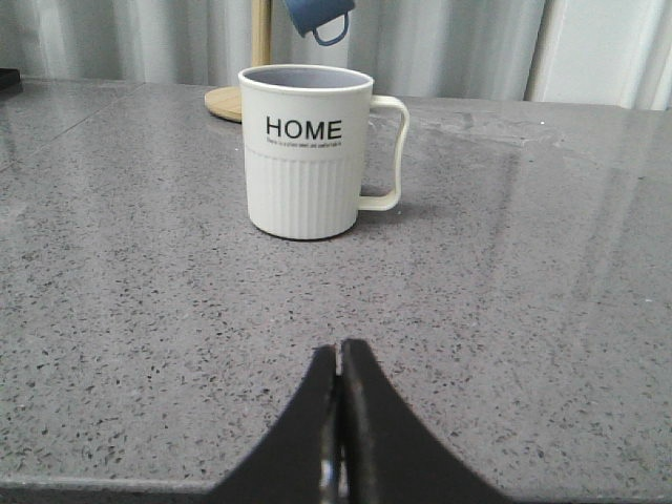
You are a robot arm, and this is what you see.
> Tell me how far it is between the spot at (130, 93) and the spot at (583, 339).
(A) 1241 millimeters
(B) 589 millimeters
(B) 589 millimeters
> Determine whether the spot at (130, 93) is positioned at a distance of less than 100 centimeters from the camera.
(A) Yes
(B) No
(A) Yes
